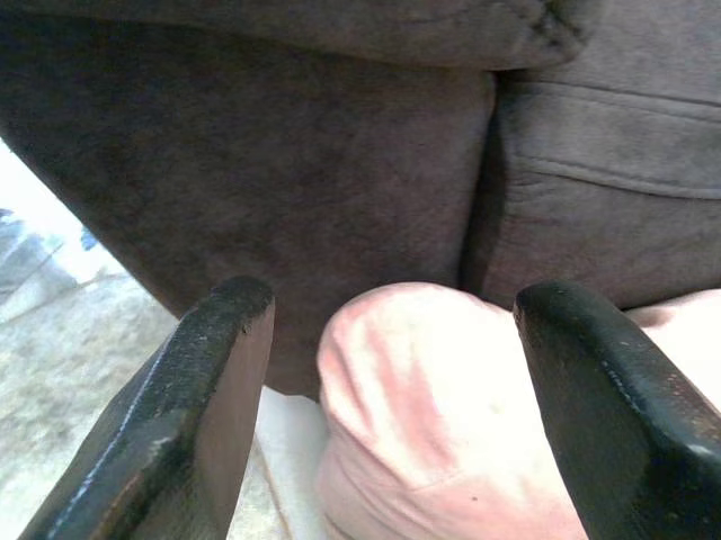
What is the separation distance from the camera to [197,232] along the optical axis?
0.238 m

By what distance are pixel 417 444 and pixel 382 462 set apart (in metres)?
0.025

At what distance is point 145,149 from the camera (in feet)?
0.634

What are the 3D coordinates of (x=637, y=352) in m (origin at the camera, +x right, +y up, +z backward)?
(0.040, -0.013, -0.066)

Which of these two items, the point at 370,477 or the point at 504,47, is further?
the point at 370,477

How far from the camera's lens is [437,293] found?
9.76 inches

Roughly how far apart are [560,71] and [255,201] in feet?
0.501

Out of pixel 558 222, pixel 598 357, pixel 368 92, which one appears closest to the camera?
pixel 598 357

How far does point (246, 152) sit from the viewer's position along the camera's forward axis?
20.1cm

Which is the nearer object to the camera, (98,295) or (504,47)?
(504,47)

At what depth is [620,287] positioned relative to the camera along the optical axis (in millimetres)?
274

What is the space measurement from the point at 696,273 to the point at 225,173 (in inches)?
10.93

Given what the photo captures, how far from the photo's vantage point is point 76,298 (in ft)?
2.191

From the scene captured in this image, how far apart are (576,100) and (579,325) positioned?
163 mm

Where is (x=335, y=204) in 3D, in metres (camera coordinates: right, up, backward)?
(-0.015, 0.031, -0.232)

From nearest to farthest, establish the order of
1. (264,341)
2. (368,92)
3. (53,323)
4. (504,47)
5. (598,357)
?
(598,357) < (264,341) < (504,47) < (368,92) < (53,323)

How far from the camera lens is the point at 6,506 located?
1.624 feet

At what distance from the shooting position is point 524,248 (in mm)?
246

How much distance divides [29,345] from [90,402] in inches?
5.73

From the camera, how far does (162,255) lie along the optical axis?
25.4 cm

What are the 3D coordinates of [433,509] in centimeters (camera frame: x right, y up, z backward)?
(3.7, -13.5, -24.8)

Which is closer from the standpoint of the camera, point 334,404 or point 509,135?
point 509,135

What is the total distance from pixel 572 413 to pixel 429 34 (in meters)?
0.116
